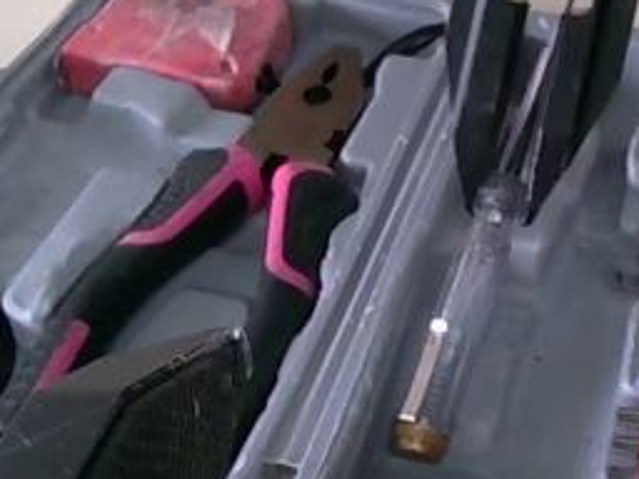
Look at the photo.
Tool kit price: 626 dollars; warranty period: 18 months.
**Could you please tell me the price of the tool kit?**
The tool kit's price is 626 dollars.

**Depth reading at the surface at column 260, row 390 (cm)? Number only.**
22.1

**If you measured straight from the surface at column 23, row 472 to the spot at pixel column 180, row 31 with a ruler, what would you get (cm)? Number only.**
25.3

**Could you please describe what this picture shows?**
A grey molded tool tray holds pliers with black and pink handles, a clear-handled screwdriver and a worn red object, with dark gripper parts at the edges of the view.

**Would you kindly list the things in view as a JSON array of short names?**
["pliers with black and pink handles", "clear-handled screwdriver", "red block-like object", "grey molded plastic tray", "black gripper fingers"]

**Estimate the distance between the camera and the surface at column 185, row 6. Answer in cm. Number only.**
32.1

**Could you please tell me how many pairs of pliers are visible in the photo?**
One pair

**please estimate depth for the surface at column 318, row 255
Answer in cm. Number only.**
24.9

